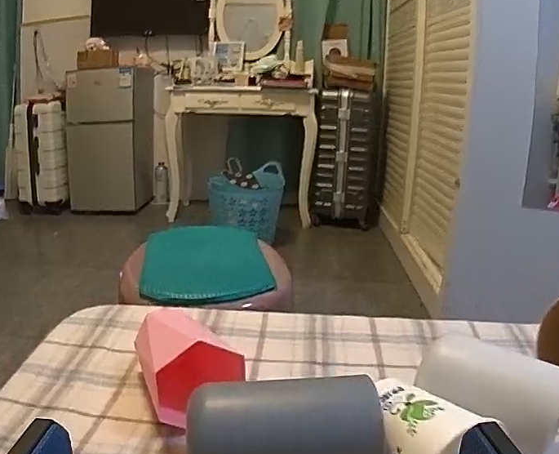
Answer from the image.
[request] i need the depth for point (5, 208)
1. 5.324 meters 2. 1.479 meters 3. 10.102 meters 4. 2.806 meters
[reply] 4.
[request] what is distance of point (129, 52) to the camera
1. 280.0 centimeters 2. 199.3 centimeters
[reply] 1.
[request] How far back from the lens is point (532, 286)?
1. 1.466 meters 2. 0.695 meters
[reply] 1.
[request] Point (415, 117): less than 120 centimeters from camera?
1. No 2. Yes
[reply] 1.
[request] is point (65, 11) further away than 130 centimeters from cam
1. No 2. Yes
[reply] 2.
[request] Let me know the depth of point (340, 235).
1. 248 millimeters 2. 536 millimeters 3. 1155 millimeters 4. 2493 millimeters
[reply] 4.
